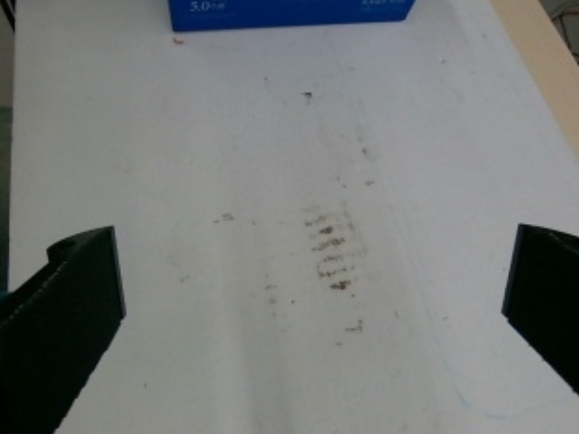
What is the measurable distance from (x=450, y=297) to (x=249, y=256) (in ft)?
0.524

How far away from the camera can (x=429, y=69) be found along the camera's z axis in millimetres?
408

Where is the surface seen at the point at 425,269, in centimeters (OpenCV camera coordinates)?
(10.8, 4.2, 32.7)

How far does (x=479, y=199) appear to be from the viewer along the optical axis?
36.0 cm

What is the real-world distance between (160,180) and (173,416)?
173mm

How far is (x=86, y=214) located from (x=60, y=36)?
0.596 feet

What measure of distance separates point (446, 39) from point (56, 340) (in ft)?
1.515

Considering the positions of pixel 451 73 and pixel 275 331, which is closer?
pixel 275 331

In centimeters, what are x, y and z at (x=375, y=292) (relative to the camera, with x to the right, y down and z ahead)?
(6.6, 5.8, 31.3)

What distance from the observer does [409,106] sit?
1.267 ft

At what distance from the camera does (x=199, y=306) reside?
288 mm

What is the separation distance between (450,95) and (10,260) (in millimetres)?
405

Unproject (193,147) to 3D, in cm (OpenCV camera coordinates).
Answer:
(-8.0, -5.8, 33.4)

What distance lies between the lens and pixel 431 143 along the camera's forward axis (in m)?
0.374

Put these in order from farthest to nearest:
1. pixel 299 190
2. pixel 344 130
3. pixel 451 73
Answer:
1. pixel 451 73
2. pixel 344 130
3. pixel 299 190

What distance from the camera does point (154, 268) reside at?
293mm

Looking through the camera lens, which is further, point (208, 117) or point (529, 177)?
point (529, 177)

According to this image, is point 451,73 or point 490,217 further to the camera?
point 451,73

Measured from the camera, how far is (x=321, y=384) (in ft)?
0.925

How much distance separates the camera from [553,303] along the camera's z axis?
86mm

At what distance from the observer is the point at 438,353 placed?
0.303 meters

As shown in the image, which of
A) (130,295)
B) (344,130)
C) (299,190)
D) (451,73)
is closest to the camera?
(130,295)

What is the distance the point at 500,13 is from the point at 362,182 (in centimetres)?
28.4
